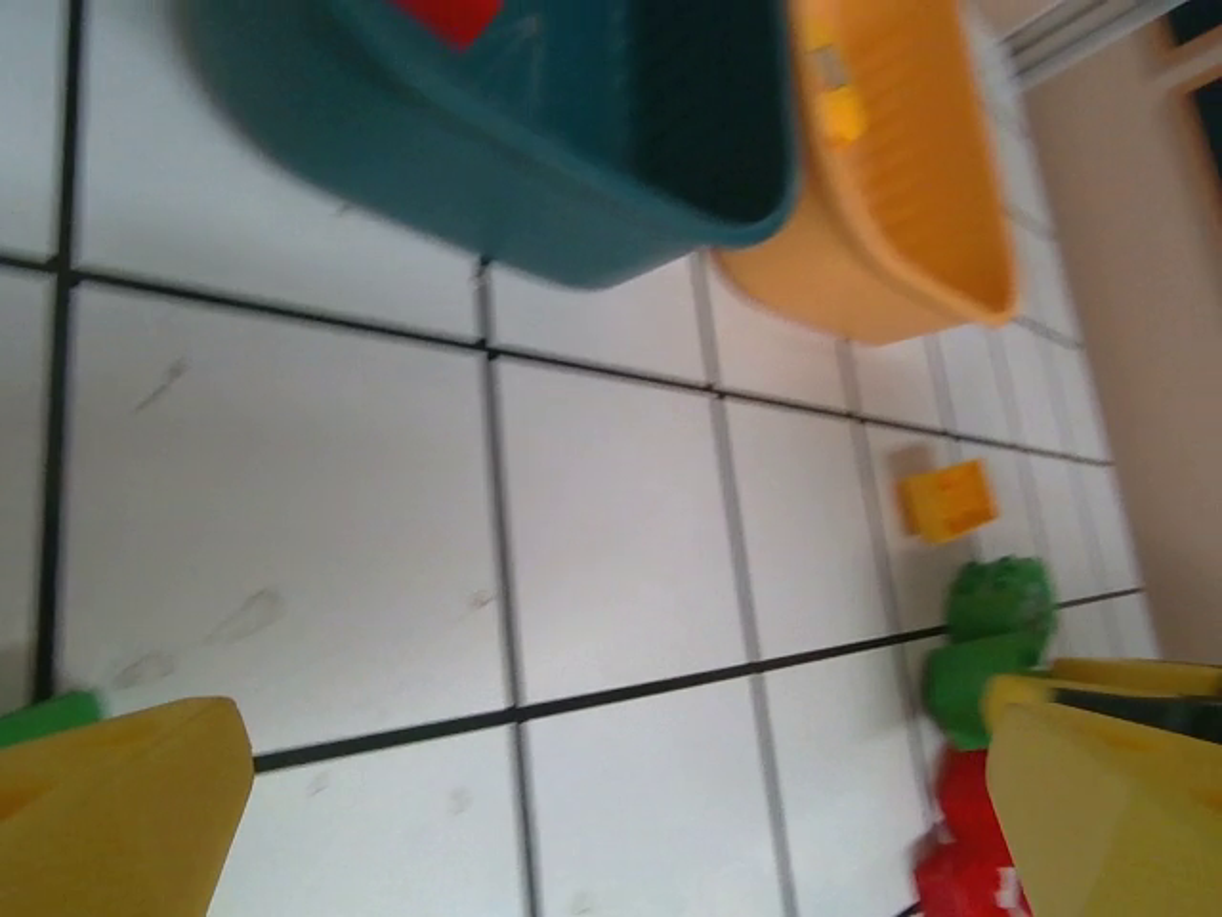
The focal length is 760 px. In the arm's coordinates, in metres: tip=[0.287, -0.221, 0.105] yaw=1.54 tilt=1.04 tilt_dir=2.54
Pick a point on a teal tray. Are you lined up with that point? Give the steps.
Teal tray: at (573, 172)
Spot straight below the gripper: (311, 735)
Error right in the picture ≈ 0.014 m
Error up in the picture ≈ 0.113 m
Picture right, in the arm's axes = (cos(yaw), sin(yaw)) = (cos(1.54), sin(1.54)) = (0.031, 1.000)
Picture up, in the arm's axes = (-sin(yaw), cos(yaw)) = (-1.000, 0.031)
Move = error right × picture right + error up × picture up = 0.014 × (0.031, 1.000) + 0.113 × (-1.000, 0.031) = (-0.113, 0.018) m
Goal = tip + move = (0.287, -0.221) + (-0.113, 0.018) = (0.174, -0.203) m
Length of the move = √((-0.113)² + 0.018²) = 0.114 m
Lined up (within 0.02 m)? 0.114 ≥ 0.02, so no
